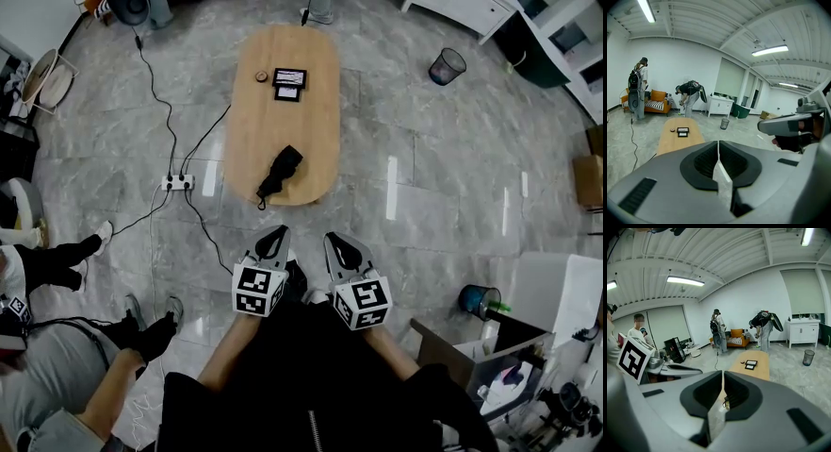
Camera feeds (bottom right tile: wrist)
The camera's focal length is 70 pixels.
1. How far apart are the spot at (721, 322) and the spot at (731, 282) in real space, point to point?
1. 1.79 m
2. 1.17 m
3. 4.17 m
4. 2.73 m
1
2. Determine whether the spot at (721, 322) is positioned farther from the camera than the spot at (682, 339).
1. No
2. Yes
1
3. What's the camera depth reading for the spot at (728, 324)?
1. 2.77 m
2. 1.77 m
1
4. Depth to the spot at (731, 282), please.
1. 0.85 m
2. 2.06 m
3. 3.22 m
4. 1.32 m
2
